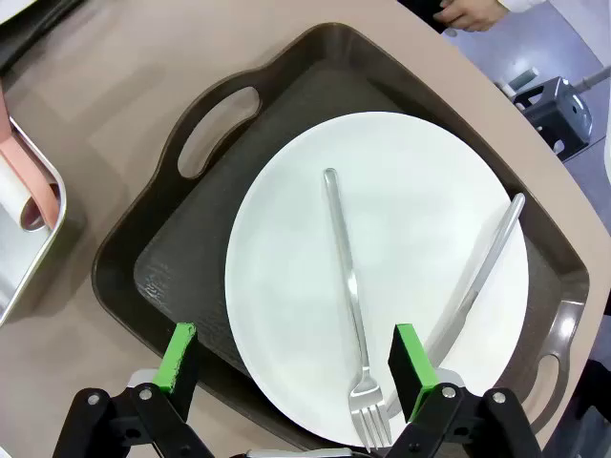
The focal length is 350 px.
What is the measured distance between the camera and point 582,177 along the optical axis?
139.5 centimetres

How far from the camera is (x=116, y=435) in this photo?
8.2 cm

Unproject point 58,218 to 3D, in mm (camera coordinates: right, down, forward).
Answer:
(-145, -10, 167)

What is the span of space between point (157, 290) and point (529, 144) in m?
0.384

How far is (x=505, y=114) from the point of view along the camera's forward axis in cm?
31.2

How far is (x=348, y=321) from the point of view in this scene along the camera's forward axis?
240 millimetres

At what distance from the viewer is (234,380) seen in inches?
8.59

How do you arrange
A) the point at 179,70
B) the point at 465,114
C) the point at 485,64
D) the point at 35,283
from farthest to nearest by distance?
1. the point at 485,64
2. the point at 465,114
3. the point at 179,70
4. the point at 35,283

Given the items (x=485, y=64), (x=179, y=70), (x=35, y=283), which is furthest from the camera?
(x=485, y=64)

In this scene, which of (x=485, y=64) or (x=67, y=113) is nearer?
(x=67, y=113)

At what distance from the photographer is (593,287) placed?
320 millimetres

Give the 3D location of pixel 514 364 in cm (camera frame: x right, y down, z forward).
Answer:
(19.9, 12.3, 27.5)

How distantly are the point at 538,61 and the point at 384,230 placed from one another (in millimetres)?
1990

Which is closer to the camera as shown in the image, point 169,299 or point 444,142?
point 169,299

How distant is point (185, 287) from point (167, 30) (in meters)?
0.220

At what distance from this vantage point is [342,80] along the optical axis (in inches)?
10.77

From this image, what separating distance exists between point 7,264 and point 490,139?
0.449m

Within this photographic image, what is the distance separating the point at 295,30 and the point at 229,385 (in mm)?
293

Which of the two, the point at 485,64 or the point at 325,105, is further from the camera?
the point at 485,64

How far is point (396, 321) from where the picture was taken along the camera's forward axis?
0.810 ft

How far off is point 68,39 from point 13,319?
0.822 ft

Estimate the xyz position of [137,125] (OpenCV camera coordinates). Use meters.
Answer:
(-0.130, -0.085, 0.237)

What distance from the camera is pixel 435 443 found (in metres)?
0.071
